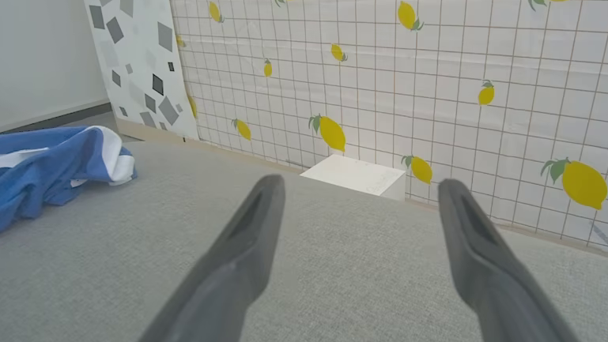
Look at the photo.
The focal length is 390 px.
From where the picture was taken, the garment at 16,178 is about 40.7 centimeters away.
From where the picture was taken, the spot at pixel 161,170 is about 51.2 centimeters away.
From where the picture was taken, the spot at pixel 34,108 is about 189.6 centimeters away.
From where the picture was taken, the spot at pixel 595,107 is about 64.1 centimeters away.
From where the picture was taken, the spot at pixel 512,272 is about 7.4 centimeters away.
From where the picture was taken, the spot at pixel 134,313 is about 28.0 centimeters away.
